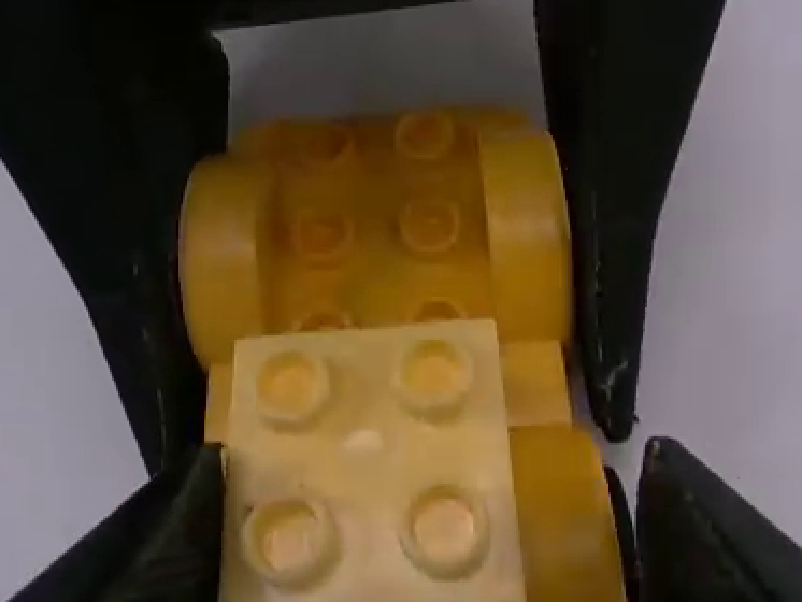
from the fingertips, is the light yellow block at (373,562) under 3 cm away
Yes
